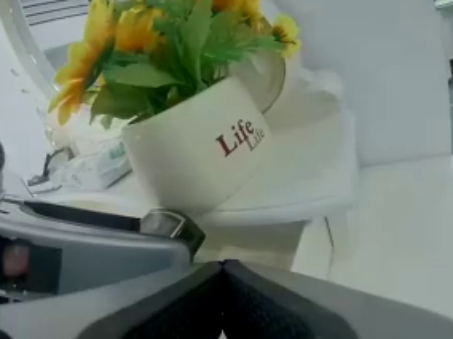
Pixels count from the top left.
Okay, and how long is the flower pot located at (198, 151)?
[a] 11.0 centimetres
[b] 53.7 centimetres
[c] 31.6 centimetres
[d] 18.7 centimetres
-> [a] 11.0 centimetres
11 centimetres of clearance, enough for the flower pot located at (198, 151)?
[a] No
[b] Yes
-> [b] Yes
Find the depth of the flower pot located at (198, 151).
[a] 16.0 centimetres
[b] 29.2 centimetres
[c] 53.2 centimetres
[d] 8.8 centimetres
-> [a] 16.0 centimetres
